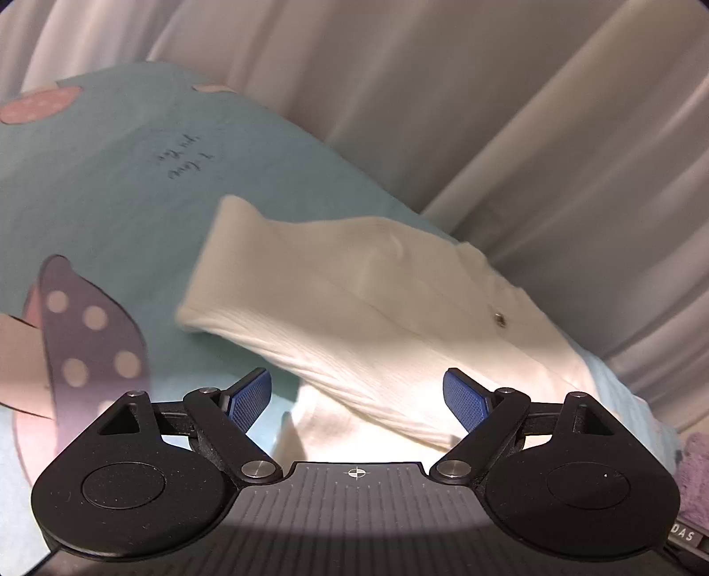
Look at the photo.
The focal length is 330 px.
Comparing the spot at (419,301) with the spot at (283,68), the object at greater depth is the spot at (283,68).
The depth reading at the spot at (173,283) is 190 mm.
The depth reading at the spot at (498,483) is 53 mm.
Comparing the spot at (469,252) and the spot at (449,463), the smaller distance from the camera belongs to the spot at (449,463).
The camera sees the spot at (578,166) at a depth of 366 mm.
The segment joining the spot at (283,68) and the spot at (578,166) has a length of 450 mm.
